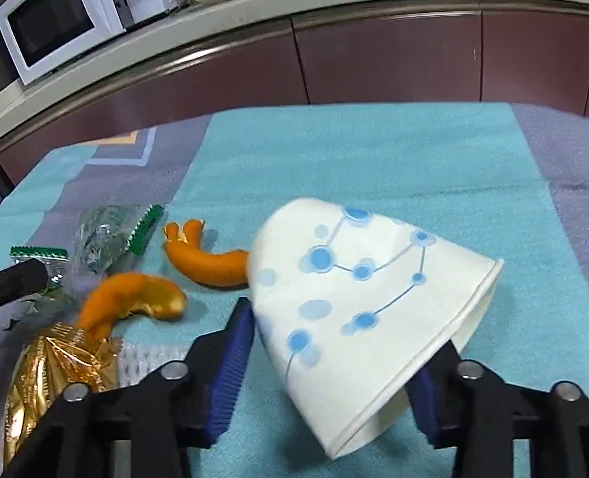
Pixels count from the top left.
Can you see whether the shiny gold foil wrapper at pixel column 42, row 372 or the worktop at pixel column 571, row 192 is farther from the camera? the worktop
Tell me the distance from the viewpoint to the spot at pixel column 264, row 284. 11.7 cm
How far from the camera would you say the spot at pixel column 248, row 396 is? 13.6 cm
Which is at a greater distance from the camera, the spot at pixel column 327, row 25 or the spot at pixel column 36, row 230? the spot at pixel column 327, row 25
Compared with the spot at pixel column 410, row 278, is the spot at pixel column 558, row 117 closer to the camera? no
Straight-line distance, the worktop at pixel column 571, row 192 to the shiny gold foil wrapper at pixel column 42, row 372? 29.5 cm
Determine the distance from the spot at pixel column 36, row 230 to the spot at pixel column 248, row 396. 28.8 cm
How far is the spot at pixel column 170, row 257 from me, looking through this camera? 18.1 cm
